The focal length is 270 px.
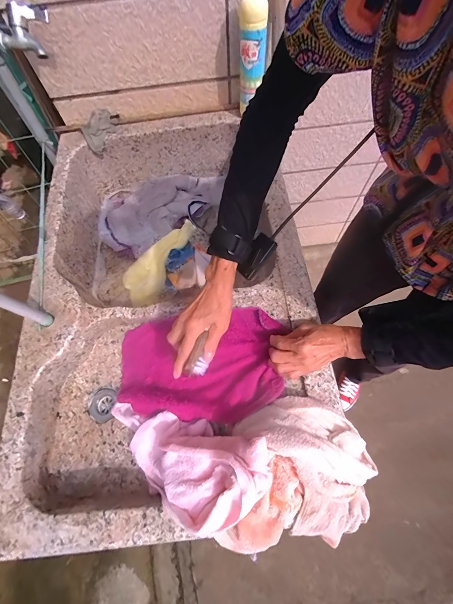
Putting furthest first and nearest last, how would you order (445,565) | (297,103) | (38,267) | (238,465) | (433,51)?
(445,565) > (38,267) > (238,465) > (297,103) > (433,51)

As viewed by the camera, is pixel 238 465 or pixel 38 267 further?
pixel 38 267

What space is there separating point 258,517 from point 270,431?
0.10 metres

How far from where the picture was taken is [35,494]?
410 mm

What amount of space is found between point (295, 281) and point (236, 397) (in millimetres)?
232

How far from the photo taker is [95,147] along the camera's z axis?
704 millimetres

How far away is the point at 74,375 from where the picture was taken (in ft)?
1.77

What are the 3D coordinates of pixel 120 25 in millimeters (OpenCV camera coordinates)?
(-216, -564, 548)

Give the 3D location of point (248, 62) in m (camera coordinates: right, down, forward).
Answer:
(0.046, -0.502, 0.564)

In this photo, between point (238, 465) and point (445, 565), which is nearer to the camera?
point (238, 465)

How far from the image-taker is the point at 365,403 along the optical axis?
1010 mm

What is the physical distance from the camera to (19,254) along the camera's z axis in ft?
5.29

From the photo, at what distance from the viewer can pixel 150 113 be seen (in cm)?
70.4

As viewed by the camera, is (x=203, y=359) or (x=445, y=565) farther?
(x=445, y=565)

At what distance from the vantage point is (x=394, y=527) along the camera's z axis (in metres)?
0.84

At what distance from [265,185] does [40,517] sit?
0.56 m

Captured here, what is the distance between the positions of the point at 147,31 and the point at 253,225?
534mm

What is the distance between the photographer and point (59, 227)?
0.60 m

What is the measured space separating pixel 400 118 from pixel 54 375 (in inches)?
24.19

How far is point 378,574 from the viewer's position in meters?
0.81

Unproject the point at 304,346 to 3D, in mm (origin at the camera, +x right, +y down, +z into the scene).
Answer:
(112, 63, 385)

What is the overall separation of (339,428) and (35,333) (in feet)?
1.75

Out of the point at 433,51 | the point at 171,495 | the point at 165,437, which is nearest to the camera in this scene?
the point at 433,51
